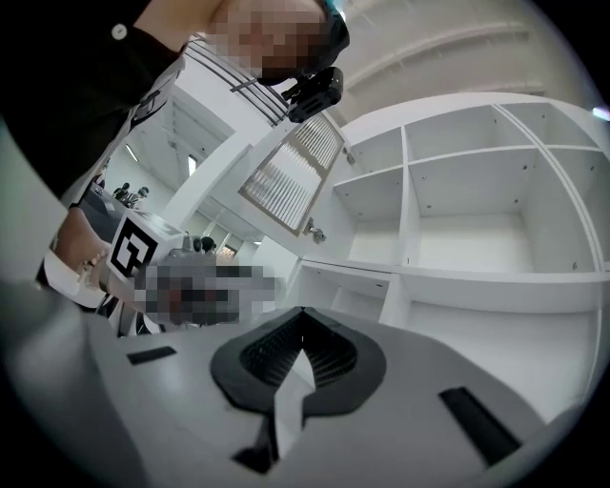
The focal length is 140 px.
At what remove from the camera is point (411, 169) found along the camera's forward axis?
33.8 cm

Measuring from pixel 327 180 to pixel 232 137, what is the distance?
147.6 cm

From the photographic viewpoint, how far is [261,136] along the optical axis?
1.505 metres

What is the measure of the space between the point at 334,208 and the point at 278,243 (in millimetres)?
276

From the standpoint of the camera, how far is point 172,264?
4.39 inches

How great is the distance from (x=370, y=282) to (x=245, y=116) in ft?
6.837

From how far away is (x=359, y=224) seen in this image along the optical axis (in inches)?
26.20

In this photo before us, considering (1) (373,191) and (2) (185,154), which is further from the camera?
(2) (185,154)

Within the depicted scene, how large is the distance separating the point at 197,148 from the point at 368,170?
3.083m

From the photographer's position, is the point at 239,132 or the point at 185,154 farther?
the point at 185,154

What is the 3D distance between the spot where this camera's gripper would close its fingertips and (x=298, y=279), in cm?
32.6

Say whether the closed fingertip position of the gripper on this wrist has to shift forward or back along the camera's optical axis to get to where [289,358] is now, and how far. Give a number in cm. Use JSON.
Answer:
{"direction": "back", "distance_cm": 2.3}

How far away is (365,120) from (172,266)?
2.314 m

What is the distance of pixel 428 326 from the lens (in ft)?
0.954

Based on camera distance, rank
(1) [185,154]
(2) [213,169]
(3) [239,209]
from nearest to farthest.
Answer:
1. (3) [239,209]
2. (2) [213,169]
3. (1) [185,154]

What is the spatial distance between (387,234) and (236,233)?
663.2 centimetres

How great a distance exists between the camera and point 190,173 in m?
2.493

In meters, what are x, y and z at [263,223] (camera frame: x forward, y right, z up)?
(0.366, -0.108, 0.041)

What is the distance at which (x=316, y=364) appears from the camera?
81 mm

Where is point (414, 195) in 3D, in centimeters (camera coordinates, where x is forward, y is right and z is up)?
(35.8, 32.4, 12.9)

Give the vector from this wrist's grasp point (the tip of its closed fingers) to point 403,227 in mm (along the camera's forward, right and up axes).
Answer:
(152, 207, 77)

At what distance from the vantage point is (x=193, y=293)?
4.83 inches

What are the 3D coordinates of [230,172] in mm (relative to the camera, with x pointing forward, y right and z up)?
(310, -183, 162)

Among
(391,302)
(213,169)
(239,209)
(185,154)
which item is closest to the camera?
(391,302)

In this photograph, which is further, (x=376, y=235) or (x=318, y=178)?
(x=376, y=235)

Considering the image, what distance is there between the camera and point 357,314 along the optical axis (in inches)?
17.79

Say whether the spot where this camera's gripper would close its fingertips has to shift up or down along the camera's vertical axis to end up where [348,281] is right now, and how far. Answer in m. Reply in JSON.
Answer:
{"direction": "down", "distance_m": 0.064}
